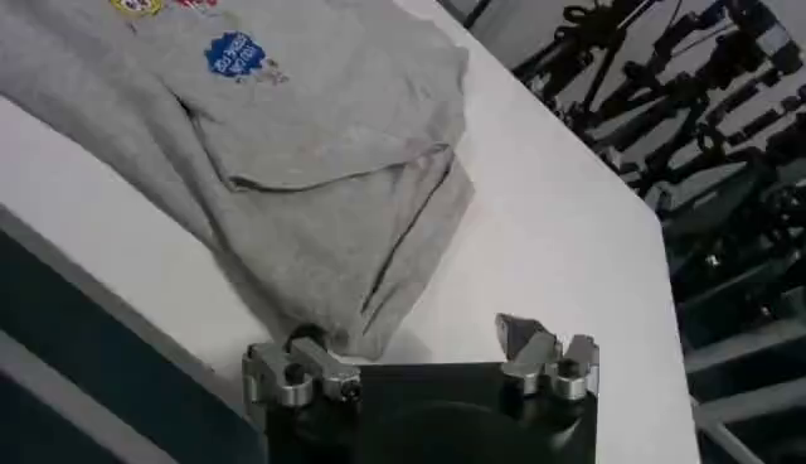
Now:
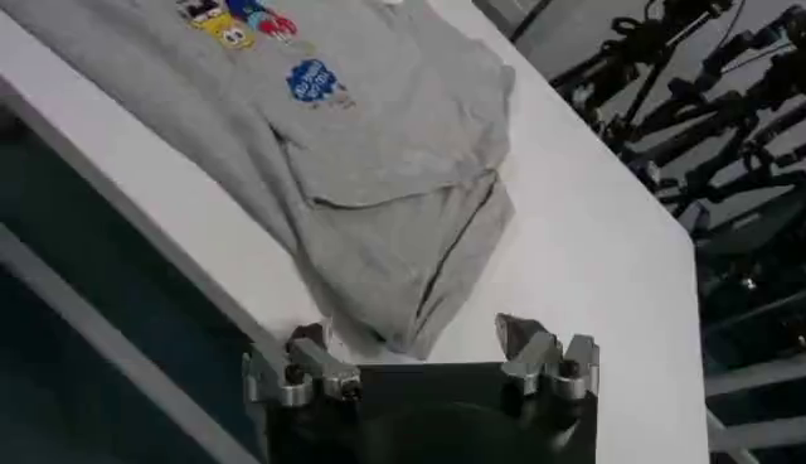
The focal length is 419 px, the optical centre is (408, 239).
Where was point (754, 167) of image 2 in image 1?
[708, 147]
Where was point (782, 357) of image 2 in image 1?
[746, 330]
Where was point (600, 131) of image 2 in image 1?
[559, 117]
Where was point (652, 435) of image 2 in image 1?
[637, 422]
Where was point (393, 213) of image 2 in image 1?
[334, 196]
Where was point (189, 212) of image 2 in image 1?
[66, 198]
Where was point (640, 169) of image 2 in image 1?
[601, 154]
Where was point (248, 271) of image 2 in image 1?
[147, 267]
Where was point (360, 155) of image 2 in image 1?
[293, 132]
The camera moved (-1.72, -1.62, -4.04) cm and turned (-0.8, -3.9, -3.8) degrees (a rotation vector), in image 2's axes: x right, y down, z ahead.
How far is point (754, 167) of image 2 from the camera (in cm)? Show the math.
Match in image 1: (708, 147)
Lens distortion: small
With the camera's turn undone = (708, 147) rotated by (0.8, 3.9, 3.8) degrees = (761, 158)
Parallax in y = 158 - 167 = -9 px, too small to triangulate
Depth by eye ≈ 114.6 cm
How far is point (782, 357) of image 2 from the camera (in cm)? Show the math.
Match in image 1: (746, 330)
Lens distortion: small
With the camera's turn undone = (746, 330) rotated by (0.8, 3.9, 3.8) degrees = (787, 354)
Parallax in x = 787 - 782 = 5 px, too small to triangulate
Depth by eye ≈ 116.7 cm
